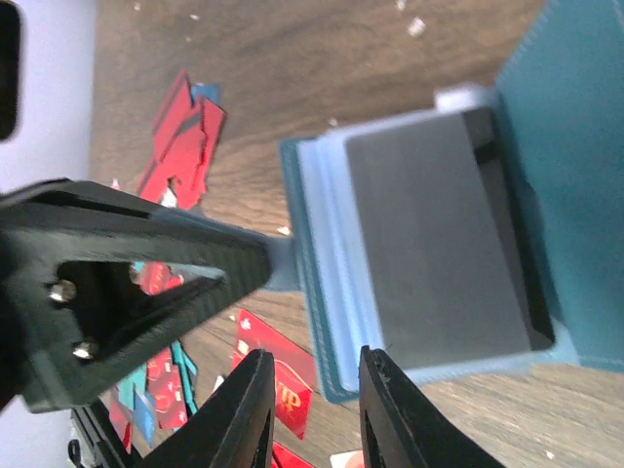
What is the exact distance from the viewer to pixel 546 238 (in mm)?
119

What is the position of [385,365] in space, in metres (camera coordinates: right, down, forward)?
(0.016, 0.028, 0.081)

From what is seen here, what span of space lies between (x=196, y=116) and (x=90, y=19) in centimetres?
51.0

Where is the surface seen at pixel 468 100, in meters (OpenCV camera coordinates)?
(0.059, -0.049, 0.141)

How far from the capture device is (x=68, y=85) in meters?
0.649

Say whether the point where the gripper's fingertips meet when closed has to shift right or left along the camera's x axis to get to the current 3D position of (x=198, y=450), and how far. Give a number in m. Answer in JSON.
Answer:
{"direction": "left", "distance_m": 0.017}

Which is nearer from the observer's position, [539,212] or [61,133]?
[539,212]

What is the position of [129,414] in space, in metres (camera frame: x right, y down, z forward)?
(-0.221, 0.221, 0.460)

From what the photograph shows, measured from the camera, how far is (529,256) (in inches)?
4.89

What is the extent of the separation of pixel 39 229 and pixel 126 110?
1.515 feet

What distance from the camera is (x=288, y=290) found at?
14.0 cm

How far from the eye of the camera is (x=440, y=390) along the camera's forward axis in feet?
0.542

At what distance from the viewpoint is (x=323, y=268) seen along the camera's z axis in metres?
0.135

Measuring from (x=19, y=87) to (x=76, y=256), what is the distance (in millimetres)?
68

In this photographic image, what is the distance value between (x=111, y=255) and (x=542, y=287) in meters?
0.135

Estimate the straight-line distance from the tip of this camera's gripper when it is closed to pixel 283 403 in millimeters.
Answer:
166

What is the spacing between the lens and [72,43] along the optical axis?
2.124 ft

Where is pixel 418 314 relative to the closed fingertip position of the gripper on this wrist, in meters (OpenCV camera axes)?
(0.034, -0.008, 0.030)

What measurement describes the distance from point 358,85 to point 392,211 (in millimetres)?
101

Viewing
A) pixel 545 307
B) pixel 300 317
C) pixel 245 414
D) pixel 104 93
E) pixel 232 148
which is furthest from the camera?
pixel 104 93

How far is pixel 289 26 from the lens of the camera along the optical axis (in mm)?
249

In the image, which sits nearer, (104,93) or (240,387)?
(240,387)

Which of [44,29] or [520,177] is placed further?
[44,29]

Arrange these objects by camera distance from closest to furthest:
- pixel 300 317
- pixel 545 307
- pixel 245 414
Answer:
pixel 245 414, pixel 545 307, pixel 300 317

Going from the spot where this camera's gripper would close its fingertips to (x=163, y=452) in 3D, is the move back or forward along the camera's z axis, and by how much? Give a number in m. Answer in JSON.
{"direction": "back", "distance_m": 0.043}

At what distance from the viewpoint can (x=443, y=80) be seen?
16.7cm

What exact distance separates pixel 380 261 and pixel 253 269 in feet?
0.142
